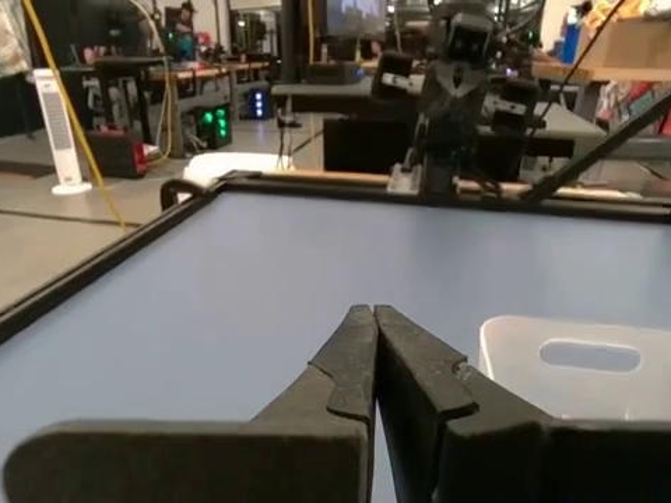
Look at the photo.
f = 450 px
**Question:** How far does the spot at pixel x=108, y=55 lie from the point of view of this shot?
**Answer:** I'd say 157.9 inches.

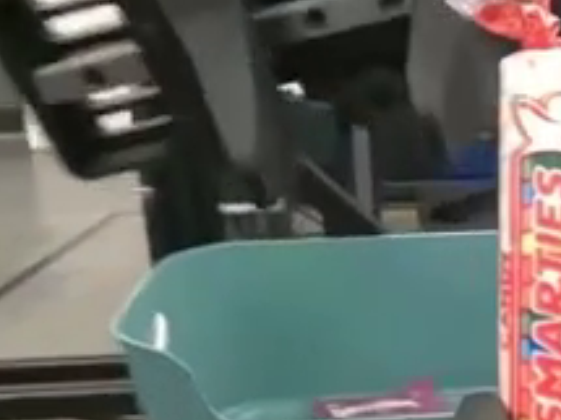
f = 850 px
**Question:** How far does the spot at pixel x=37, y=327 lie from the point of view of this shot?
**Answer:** I'd say 131.4 inches.

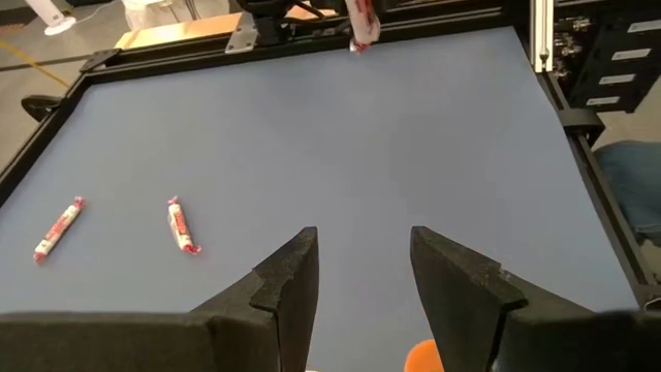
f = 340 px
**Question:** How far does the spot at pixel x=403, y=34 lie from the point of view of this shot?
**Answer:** I'd say 19.6 inches.

